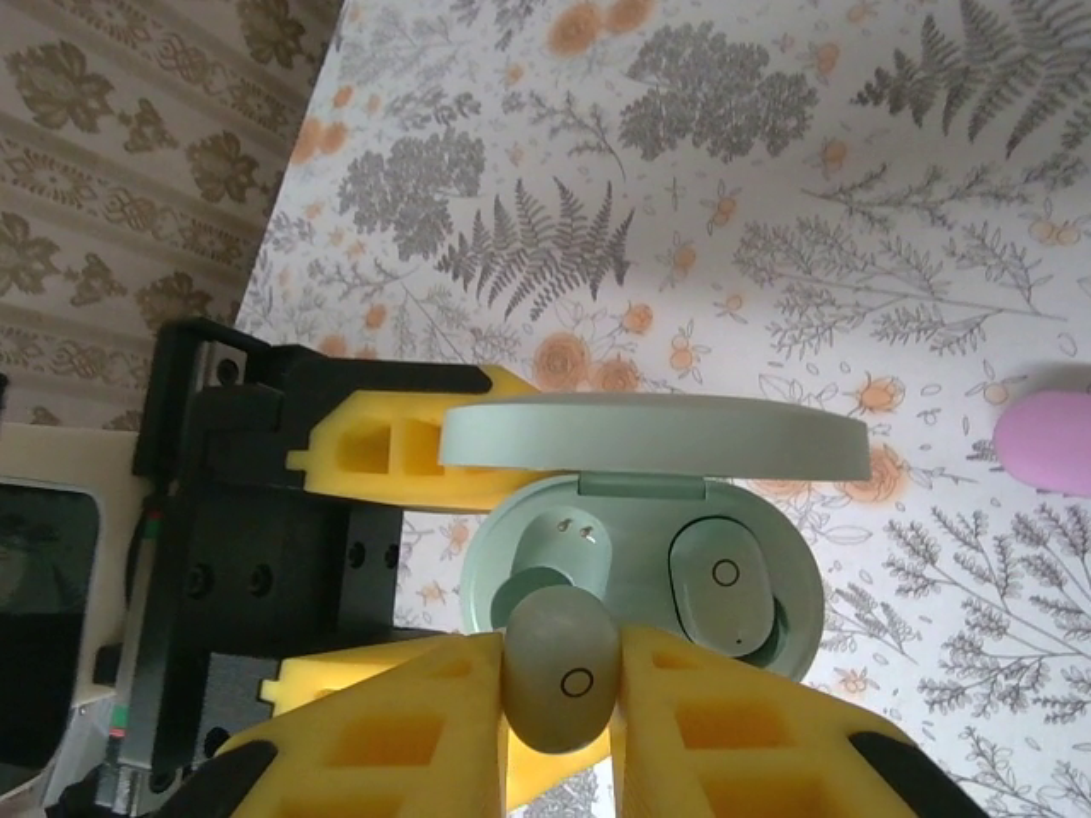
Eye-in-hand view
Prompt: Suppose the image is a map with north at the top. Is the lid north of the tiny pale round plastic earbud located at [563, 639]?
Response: yes

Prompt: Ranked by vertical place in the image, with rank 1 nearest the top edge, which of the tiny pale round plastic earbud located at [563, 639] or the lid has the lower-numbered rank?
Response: the lid

